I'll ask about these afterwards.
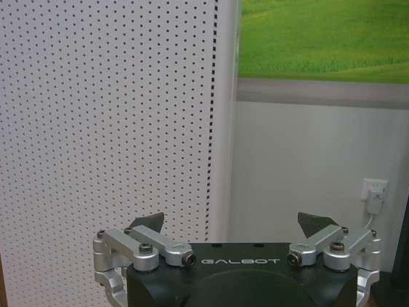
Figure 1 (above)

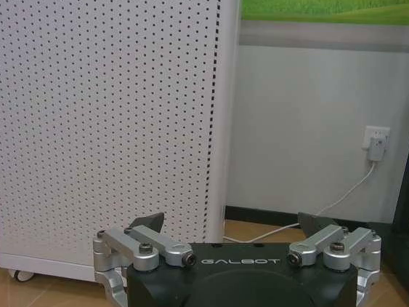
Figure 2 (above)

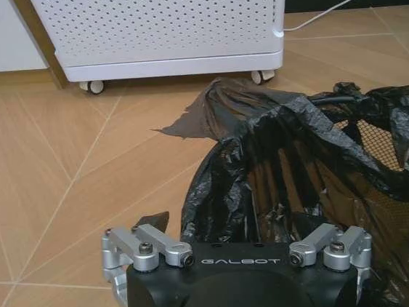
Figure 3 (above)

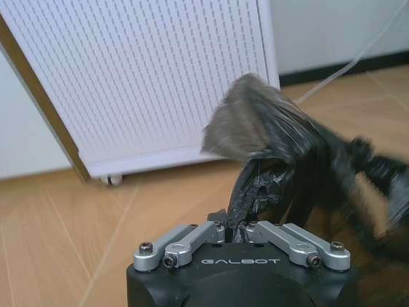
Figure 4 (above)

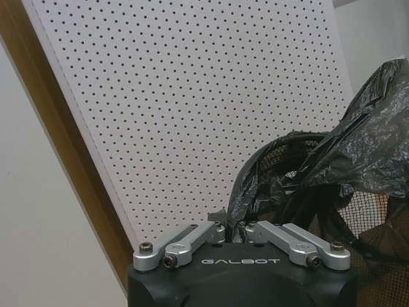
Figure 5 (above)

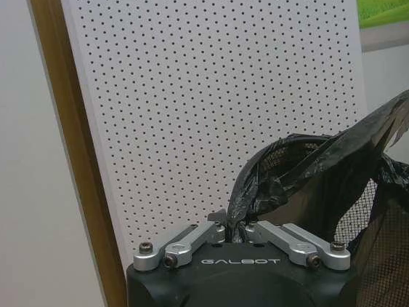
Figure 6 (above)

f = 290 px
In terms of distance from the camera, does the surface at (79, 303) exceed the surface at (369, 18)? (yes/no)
no

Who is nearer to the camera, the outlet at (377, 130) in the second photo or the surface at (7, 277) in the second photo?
the surface at (7, 277) in the second photo

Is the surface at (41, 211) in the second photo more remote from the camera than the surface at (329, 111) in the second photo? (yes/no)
no

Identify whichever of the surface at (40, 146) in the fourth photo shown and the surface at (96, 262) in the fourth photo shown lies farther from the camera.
the surface at (40, 146) in the fourth photo shown

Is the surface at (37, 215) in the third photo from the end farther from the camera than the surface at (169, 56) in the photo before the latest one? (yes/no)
yes

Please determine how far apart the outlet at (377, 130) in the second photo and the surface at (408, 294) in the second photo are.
0.53 meters

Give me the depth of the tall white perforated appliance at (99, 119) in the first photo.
0.59 meters

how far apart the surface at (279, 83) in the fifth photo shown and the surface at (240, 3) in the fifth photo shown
0.16 meters

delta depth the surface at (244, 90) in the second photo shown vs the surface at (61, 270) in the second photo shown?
0.33 meters

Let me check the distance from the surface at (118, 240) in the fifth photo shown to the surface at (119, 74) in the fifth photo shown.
0.38 meters

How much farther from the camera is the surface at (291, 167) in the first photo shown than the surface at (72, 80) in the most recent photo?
0.44 meters

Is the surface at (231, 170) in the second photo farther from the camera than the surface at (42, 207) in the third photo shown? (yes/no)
yes

